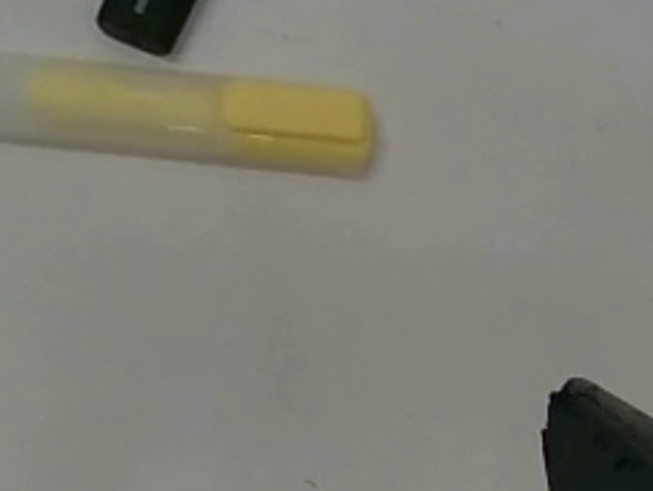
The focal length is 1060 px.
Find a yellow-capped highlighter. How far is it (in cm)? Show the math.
Position in the image: (17, 98)
Opposite edges: (164, 155), (173, 72)
Size in the image = sqrt((173 - 164)**2 + (155 - 72)**2) = 83 px
Physical size ~ 2.4 cm
Distance = focal length * physical size / size in the image = 1060 * 2.4 / 83 = 30.7 cm
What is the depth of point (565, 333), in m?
0.317
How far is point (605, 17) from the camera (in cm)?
34.8
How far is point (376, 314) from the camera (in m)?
0.308
